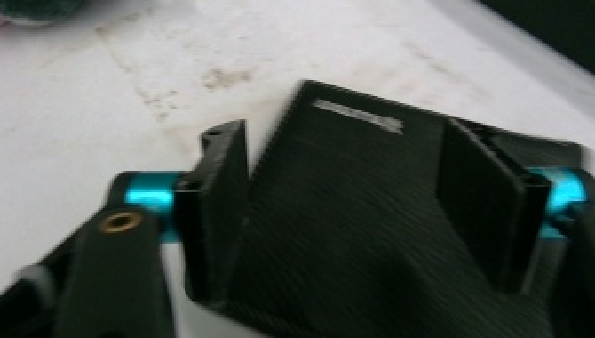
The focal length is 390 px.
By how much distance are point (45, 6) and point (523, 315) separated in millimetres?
232

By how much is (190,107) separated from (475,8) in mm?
158

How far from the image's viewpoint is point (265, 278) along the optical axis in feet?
0.381

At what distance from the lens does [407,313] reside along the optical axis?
0.117 meters

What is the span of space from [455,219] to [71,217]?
12.9 centimetres

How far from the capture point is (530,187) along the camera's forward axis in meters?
0.073

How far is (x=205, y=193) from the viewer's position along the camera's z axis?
0.075m

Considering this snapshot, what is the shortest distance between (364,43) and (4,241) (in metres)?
0.169

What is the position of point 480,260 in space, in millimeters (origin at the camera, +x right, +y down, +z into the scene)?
(44, 22, 90)

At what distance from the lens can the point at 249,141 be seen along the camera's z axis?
6.22 inches

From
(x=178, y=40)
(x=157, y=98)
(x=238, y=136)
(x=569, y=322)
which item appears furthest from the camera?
(x=178, y=40)

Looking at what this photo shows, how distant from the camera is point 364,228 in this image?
0.133m

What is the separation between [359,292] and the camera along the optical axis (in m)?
0.121

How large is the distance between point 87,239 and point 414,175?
0.356 ft

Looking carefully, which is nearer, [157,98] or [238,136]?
[238,136]

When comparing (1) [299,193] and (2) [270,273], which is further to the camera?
(1) [299,193]

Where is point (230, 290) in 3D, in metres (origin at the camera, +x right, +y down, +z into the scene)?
(-0.021, 0.038, 0.122)

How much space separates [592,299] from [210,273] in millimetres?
68

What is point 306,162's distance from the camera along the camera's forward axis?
148 millimetres

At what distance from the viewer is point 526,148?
0.147m

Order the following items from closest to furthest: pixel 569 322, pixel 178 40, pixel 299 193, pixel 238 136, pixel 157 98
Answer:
1. pixel 569 322
2. pixel 238 136
3. pixel 299 193
4. pixel 157 98
5. pixel 178 40

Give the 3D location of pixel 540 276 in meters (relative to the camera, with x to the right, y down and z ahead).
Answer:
(0.071, 0.031, 0.108)

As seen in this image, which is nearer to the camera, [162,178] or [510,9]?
[162,178]
